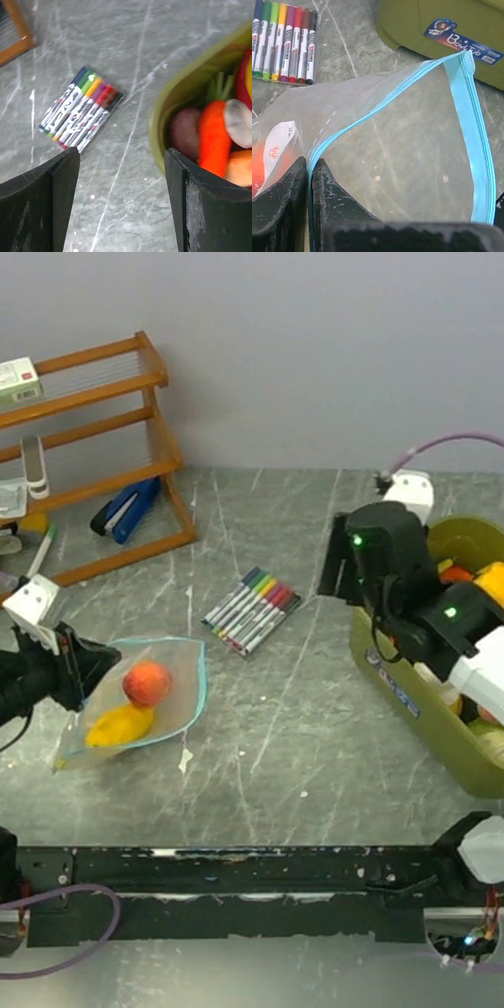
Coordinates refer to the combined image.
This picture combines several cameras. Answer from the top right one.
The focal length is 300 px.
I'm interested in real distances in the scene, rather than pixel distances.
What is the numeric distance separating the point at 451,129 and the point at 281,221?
1.496 ft

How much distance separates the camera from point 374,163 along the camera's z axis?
0.42 meters

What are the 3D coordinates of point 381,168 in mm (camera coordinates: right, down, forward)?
(4, 59, 426)

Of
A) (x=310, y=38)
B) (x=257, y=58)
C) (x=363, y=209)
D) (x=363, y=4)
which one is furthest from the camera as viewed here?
(x=363, y=4)

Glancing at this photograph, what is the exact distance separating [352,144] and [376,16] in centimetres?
23.7

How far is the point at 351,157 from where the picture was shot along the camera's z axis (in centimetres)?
41.3

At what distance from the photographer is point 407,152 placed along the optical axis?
1.488ft

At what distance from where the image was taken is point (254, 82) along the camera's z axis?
0.40 m

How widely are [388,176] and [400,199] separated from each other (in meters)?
0.03

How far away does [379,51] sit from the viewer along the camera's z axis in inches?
20.34

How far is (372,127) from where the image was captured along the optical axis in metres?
0.45

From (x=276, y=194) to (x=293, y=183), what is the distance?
1.2 cm

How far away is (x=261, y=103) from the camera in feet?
1.29

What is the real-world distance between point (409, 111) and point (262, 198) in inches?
16.14

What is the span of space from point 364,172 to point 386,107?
0.11m

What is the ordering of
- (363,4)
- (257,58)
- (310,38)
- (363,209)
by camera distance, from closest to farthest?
(363,209), (257,58), (310,38), (363,4)

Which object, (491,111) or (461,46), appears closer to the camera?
(461,46)

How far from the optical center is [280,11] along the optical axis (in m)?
0.45

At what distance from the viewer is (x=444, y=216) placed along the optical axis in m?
0.43

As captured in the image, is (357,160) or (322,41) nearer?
(357,160)

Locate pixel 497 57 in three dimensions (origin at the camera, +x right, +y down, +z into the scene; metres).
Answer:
(0.174, -0.102, 0.490)

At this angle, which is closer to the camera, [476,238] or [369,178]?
[476,238]

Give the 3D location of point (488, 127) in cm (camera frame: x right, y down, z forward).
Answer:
(17.8, 0.2, 54.2)
